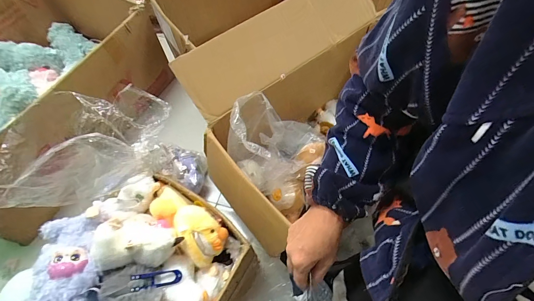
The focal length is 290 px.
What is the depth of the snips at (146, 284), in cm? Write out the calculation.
Opposite edges: (106, 295), (182, 278)
Physical size ≈ 12.9 cm
Size in the image = sqrt((182 - 106)^2 + (295 - 278)^2) = 78 px
Distance = focal length * physical size / size in the image = 290 * 12.9 / 78 = 48.0 cm
